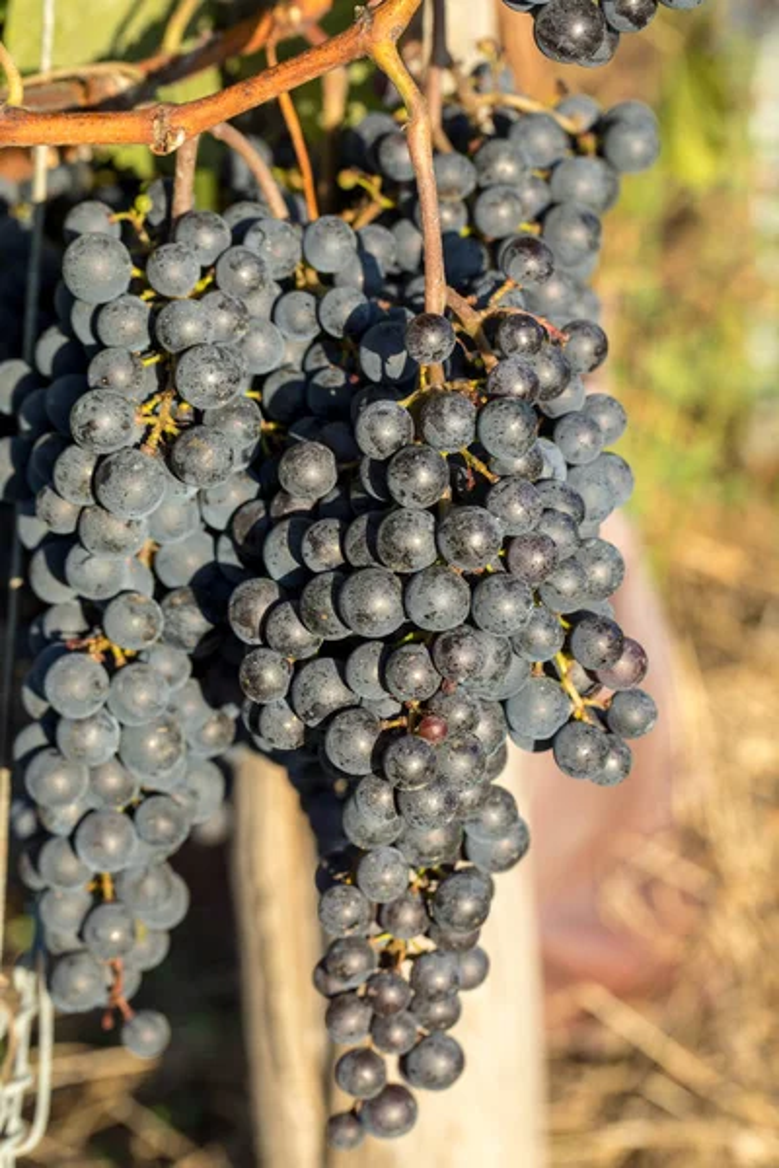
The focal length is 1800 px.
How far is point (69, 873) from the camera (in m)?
0.43
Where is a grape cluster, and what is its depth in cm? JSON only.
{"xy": [441, 567], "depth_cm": 36.5}
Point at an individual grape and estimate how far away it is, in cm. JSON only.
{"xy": [76, 686], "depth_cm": 40.2}
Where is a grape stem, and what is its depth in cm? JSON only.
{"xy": [423, 174], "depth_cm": 36.6}
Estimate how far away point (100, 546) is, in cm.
38.8
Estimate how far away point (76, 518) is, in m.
0.40
